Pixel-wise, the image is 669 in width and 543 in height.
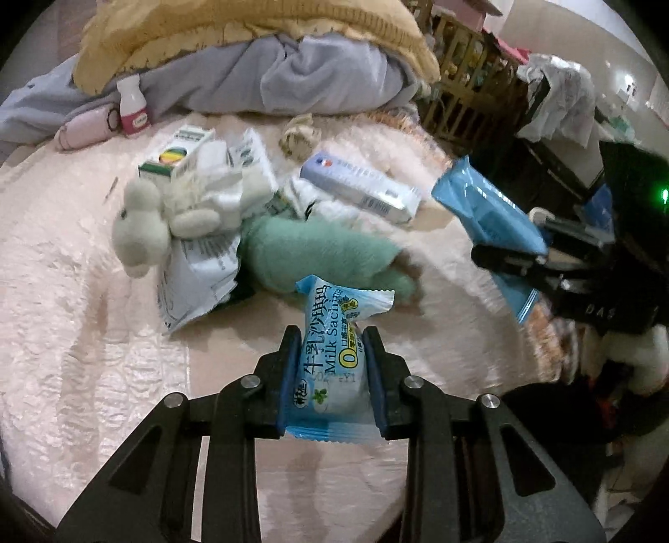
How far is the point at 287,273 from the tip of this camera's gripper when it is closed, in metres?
0.049

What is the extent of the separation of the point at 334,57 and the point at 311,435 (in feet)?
1.268

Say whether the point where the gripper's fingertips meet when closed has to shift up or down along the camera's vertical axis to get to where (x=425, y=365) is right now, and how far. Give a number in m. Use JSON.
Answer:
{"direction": "down", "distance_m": 0.028}

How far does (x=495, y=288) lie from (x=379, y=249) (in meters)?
0.153

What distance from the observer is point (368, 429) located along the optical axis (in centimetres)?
8.6

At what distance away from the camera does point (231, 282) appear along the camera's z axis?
14.5cm

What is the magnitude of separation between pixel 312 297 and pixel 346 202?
0.508 feet

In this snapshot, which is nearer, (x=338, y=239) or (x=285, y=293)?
(x=338, y=239)

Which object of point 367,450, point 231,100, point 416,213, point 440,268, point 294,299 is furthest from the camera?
point 231,100

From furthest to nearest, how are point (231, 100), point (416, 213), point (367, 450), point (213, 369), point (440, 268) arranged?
point (231, 100), point (416, 213), point (440, 268), point (213, 369), point (367, 450)

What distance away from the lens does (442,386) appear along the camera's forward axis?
15.1cm

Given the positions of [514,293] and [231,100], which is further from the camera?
[231,100]

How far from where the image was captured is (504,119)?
0.965 meters

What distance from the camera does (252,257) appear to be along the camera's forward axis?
162mm

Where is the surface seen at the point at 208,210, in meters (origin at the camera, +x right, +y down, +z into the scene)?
(-0.074, -0.038, 0.141)

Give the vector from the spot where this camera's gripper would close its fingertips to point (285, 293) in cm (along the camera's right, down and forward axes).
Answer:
(-3.0, -2.1, 3.9)

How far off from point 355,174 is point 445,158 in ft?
0.605

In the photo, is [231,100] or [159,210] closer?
[159,210]

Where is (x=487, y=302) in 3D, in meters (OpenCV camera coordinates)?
(0.139, 0.026, 0.198)

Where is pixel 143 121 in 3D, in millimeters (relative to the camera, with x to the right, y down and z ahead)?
(-305, -247, 281)

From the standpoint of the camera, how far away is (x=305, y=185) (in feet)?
0.777

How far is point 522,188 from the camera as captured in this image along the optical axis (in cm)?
110.6

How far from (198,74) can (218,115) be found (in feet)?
0.261

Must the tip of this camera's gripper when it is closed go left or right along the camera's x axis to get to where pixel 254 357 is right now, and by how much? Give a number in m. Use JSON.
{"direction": "left", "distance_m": 0.050}

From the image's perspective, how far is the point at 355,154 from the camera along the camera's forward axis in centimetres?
31.3

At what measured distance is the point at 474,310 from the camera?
19.1 cm

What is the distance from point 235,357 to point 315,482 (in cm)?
9.5
